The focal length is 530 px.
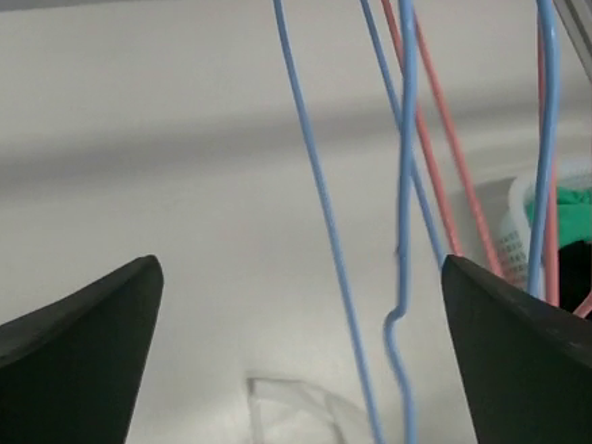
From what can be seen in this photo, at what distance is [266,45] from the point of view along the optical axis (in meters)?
0.592

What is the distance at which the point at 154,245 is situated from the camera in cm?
50.3

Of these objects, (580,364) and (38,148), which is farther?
(38,148)

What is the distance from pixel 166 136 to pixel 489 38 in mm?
428

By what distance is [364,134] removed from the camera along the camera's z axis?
58.6 centimetres

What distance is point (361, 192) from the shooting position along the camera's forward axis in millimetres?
565

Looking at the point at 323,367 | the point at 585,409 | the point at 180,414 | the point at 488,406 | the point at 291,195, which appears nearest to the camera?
the point at 585,409

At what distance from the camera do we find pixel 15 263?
47.3 centimetres

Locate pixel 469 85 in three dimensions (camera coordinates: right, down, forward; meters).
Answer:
(0.212, -0.166, 0.638)

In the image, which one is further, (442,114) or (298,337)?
(442,114)

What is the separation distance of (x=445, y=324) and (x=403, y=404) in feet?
0.303

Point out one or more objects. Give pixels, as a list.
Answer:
- blue hanger (330,225)

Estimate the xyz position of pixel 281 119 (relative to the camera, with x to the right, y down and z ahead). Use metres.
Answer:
(-0.015, -0.110, 0.568)

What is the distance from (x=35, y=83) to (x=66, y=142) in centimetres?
7.2

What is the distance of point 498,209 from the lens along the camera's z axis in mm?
596

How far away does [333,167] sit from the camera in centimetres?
56.6

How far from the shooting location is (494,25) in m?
0.675

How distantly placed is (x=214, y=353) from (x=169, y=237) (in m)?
0.117
